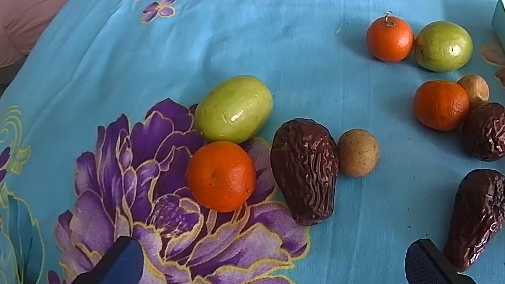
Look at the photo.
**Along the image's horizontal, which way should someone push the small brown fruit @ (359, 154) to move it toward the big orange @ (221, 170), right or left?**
left

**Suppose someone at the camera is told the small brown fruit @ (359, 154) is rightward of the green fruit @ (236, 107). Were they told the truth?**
yes

